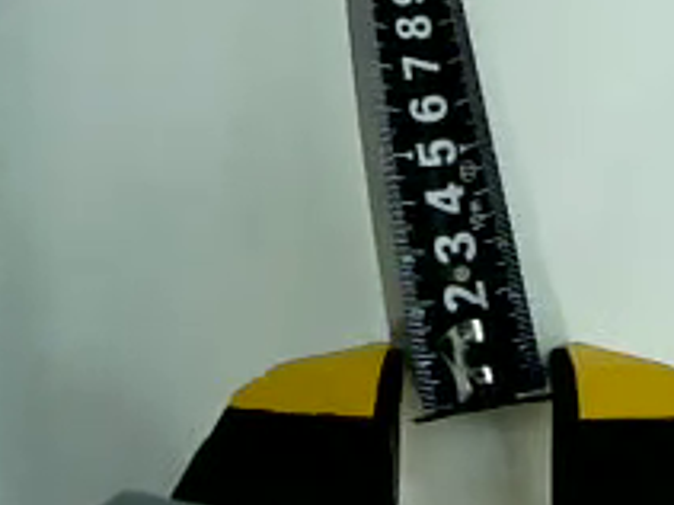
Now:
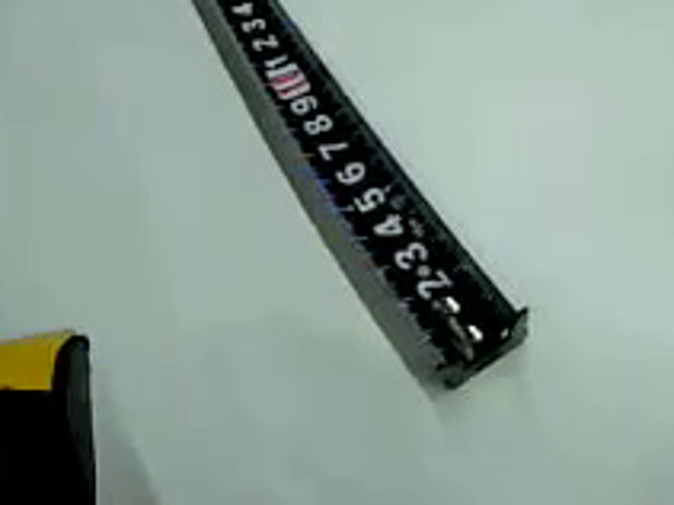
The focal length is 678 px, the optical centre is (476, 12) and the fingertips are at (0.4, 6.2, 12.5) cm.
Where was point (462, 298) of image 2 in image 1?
[491, 329]
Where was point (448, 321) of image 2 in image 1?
[458, 354]
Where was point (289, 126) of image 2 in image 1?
[378, 18]
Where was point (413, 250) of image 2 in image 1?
[461, 242]
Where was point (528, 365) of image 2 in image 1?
[529, 439]
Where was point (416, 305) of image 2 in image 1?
[434, 315]
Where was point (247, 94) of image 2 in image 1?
out of view
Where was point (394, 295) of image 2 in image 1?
[412, 291]
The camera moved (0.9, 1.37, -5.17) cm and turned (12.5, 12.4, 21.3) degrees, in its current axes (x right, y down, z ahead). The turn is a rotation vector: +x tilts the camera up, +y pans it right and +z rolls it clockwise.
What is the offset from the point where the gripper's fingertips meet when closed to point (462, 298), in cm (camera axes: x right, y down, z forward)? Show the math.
Match in image 1: (491, 329)
Lens distortion: large, but it mostly cancels out here
With the camera's turn undone = (491, 329) rotated by (-12.5, -12.4, -21.3) degrees = (499, 526)
Parallax in y = 526 - 298 = 228 px
Pixels from centre = 526 - 12 = 514 px
Depth = (focal length * move down - pixels from centre * move ahead) / parallax = (678 * 1.37 - 514 * (-5.17)) / 228 = (928.86 - (-2657.38)) / 228 = 3586.24 / 228 = 15.7 cm
Right of the camera ~ -0.4 cm
Down from the camera ~ 7.1 cm
Offset = (right, down, depth) - fingertips = (-0.4, 7.1, 15.7) - (0.4, 6.2, 12.5) = (-0.8, 0.9, 3.2) cm
If I closed now, would that point be between the fingertips? no
